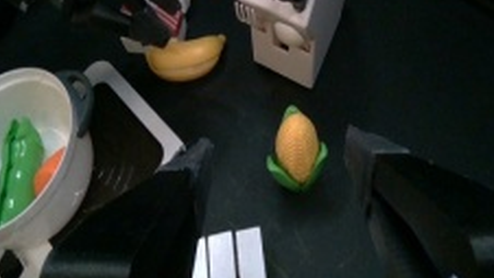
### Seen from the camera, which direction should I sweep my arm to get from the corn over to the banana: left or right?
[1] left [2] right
1

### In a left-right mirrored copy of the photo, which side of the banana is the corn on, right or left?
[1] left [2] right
1

